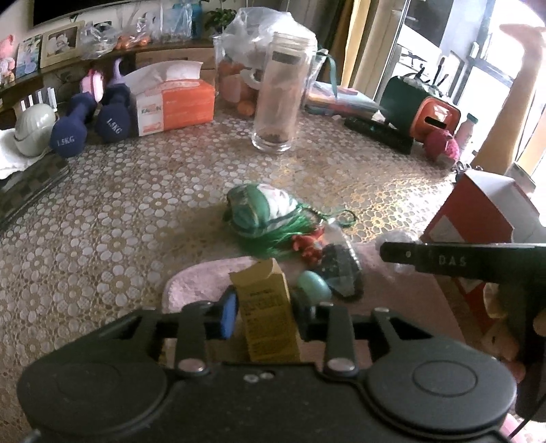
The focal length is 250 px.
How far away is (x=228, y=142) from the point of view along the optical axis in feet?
1.190

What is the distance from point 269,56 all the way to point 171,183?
0.653 ft

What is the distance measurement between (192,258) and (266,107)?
225 millimetres

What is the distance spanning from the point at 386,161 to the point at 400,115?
19.6cm

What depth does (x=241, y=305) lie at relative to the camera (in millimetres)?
130

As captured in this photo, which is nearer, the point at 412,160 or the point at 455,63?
the point at 412,160

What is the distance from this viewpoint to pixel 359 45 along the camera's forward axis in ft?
3.857

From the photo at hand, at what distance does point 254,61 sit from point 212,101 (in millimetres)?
100

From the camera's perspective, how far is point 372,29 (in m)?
1.081

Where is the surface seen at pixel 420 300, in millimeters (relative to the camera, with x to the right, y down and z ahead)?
(157, 69, 220)

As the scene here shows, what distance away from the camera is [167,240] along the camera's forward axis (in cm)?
22.6

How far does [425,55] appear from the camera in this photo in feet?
4.403

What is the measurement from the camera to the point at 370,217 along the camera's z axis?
11.83 inches

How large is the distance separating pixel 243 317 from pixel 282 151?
0.289 metres

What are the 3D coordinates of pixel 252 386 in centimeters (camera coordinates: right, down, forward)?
(-0.4, 3.7, 5.3)

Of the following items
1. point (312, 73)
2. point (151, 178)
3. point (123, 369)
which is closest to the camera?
point (123, 369)

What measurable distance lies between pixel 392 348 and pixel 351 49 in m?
1.634

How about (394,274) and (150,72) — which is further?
(150,72)

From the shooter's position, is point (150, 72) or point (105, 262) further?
point (150, 72)

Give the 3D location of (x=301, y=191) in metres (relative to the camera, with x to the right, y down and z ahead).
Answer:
(0.041, -0.052, 0.311)

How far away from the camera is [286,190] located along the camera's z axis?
1.007 ft

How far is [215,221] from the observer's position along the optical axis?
252 mm

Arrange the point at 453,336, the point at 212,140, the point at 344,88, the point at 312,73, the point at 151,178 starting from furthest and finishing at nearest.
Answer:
the point at 344,88 > the point at 312,73 > the point at 212,140 > the point at 151,178 > the point at 453,336
